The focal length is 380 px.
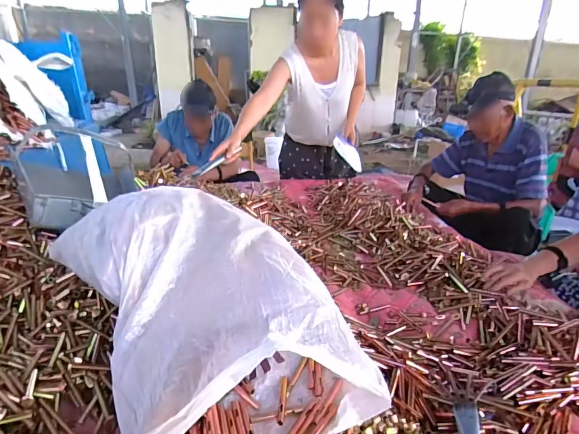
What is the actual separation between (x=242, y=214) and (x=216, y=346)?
0.992 feet

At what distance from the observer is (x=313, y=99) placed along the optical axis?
5.038 feet

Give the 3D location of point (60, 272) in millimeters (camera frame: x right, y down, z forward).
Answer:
(-539, 133, 906)

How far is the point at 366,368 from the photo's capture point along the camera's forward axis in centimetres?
53.8

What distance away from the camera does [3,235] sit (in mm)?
953

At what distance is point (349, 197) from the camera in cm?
158.7

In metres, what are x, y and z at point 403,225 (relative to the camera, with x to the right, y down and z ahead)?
(0.386, 0.031, 1.279)

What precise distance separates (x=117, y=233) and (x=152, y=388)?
0.976ft

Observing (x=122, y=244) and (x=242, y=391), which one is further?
(x=122, y=244)

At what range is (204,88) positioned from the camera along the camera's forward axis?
6.401 ft

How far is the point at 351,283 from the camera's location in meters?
1.063

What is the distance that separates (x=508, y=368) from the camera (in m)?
0.681

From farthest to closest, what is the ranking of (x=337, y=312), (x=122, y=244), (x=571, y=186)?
(x=571, y=186)
(x=122, y=244)
(x=337, y=312)

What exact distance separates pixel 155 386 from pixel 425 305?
2.221 feet

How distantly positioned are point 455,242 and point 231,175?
4.123 feet

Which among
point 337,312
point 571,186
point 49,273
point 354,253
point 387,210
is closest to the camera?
point 337,312

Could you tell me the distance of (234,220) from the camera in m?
0.778

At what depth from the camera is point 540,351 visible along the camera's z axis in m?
0.700

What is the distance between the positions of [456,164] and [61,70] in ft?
6.285

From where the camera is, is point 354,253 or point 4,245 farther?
point 354,253

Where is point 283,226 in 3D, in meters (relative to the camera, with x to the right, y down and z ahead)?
(-0.019, 0.034, 1.278)

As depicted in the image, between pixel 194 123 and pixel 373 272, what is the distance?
4.332 ft

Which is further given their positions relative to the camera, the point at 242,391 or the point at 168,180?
the point at 168,180
